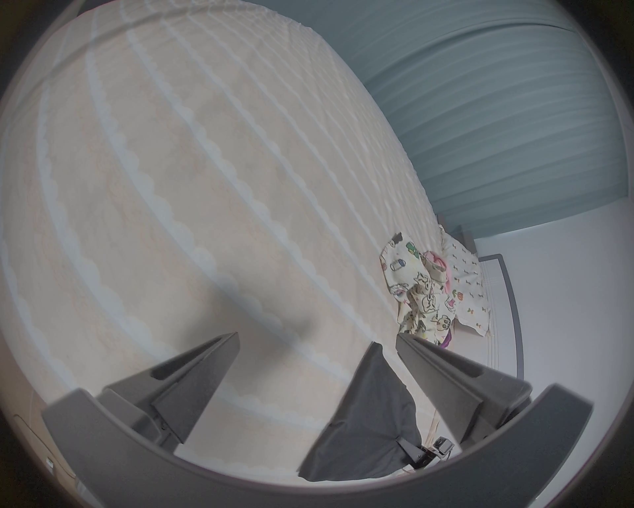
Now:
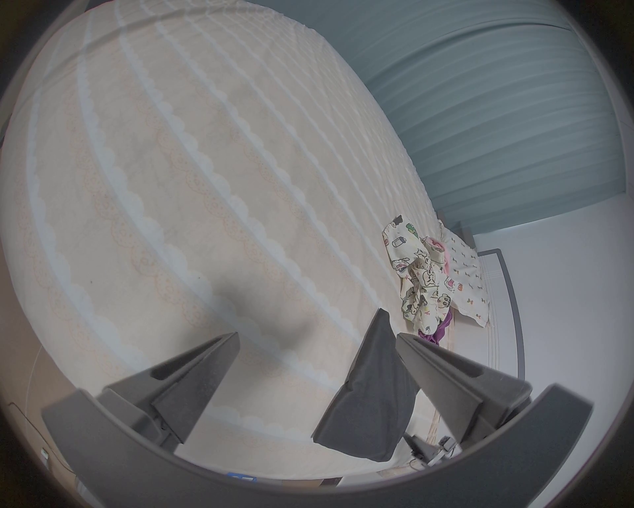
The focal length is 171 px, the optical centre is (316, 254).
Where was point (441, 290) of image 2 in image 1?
[441, 312]
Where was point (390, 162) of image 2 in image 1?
[390, 170]
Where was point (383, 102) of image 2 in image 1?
[383, 103]
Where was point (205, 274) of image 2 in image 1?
[174, 345]
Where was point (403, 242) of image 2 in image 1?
[402, 265]
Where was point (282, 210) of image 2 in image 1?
[258, 256]
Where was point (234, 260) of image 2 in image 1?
[203, 325]
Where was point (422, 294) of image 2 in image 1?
[421, 319]
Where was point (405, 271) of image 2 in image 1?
[404, 295]
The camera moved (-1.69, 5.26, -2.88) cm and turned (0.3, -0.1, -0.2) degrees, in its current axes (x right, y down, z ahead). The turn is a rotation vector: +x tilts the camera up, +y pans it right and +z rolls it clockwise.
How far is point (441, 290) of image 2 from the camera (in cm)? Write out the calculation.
In image 1: (441, 312)
Lens distortion: too large to triangulate
Depth by eye ≈ 39.6 cm
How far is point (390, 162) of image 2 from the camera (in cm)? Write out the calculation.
In image 1: (390, 170)
Lens distortion: too large to triangulate
Depth by eye ≈ 54.8 cm
